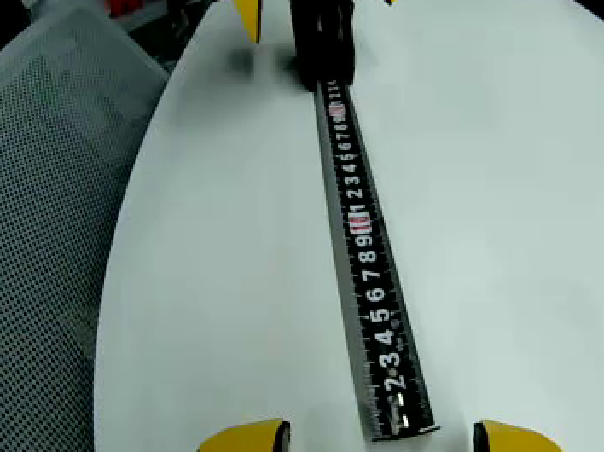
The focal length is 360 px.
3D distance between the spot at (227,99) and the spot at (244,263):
168 millimetres
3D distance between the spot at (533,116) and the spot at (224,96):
253 millimetres
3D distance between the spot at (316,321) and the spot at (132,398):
109 millimetres
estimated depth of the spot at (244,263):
193 millimetres
